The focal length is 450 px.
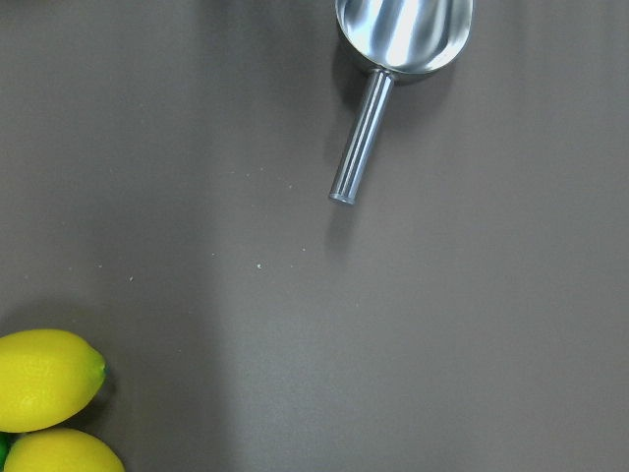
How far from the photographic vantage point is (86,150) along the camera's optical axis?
0.341 metres

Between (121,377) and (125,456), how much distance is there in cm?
6.4

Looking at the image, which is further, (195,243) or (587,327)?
(587,327)

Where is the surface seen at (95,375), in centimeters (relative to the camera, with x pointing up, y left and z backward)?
(-9.8, 15.3, -31.6)

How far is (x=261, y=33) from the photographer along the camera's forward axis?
0.346 meters

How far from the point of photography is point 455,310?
14.49 inches

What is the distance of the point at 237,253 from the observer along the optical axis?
1.158 ft

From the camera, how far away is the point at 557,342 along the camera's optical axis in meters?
0.376

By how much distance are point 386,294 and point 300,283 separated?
70 mm

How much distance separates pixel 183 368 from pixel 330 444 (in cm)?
13.3

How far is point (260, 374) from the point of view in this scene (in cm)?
36.0

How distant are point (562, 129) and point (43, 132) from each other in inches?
15.87

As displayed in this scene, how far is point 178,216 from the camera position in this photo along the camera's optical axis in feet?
1.143

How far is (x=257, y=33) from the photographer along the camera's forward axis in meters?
0.346

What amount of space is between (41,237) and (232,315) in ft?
0.507

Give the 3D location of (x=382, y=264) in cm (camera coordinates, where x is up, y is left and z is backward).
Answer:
(-2.4, -5.3, -36.2)

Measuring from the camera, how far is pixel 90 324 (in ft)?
1.142

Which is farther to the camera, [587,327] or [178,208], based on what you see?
[587,327]

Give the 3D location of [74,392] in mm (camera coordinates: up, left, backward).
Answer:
(-106, 162, -305)

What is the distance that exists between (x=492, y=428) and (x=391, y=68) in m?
0.297
